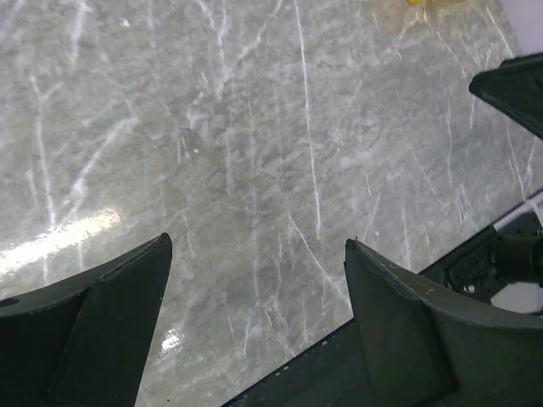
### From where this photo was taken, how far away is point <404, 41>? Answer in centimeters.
48.2 centimetres

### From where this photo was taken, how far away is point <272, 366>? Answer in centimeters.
36.1 centimetres

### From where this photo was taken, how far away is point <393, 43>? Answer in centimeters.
47.5 centimetres

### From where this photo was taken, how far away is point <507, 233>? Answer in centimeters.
48.4 centimetres

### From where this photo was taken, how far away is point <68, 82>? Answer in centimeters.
33.3 centimetres

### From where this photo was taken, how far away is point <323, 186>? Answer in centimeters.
40.9 centimetres

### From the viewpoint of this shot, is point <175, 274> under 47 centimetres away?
yep

